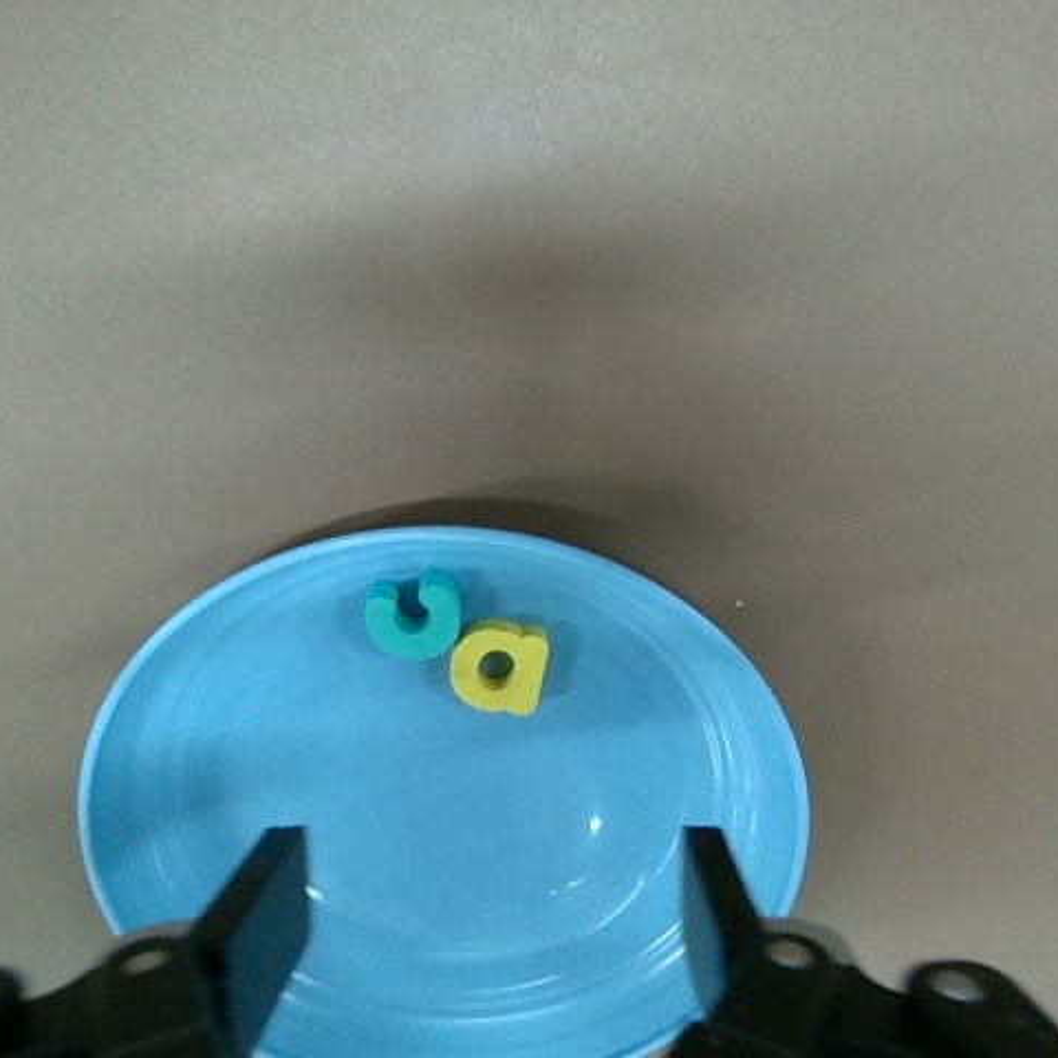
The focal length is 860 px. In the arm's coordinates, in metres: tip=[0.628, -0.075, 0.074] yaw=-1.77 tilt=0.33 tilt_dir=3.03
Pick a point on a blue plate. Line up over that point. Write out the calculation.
Blue plate: pixel (234, 750)
Where the gripper would land: (501, 661)
Offset right in the picture ≈ -0.077 m
Offset up in the picture ≈ -0.029 m
Picture right, in the arm's axes = (cos(yaw), sin(yaw)) = (cos(-1.77), sin(-1.77)) = (-0.198, -0.980)
Picture up, in the arm's axes = (-sin(yaw), cos(yaw)) = (0.980, -0.198)
Move = offset right * picture right + offset up * picture up = -0.077 * (-0.198, -0.980) + (-0.029) * (0.980, -0.198) = (-0.013, 0.081) m
Target = tip + move = (0.628, -0.075) + (-0.013, 0.081) = (0.615, 0.006) m
Distance to move = sqrt((-0.013)^2 + 0.081^2) = 0.082 m
Lined up already (within 0.02 m)? 0.082 >= 0.02, so no
